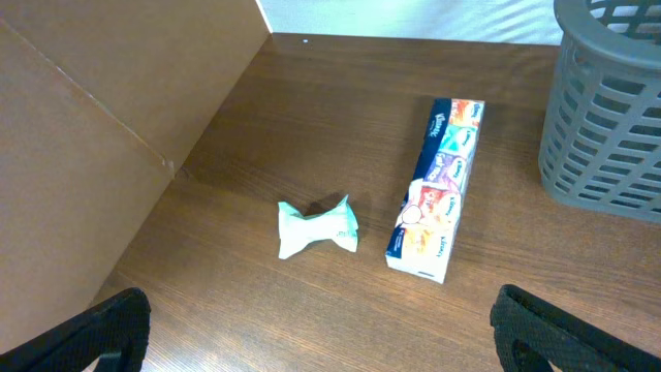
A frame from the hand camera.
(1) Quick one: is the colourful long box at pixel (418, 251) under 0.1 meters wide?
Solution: yes
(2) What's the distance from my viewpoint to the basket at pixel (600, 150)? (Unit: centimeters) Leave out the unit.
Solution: 30.7
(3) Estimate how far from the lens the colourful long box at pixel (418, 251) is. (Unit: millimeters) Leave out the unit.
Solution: 404
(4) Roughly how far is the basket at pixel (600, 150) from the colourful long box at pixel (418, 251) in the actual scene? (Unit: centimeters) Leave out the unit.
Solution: 20.6
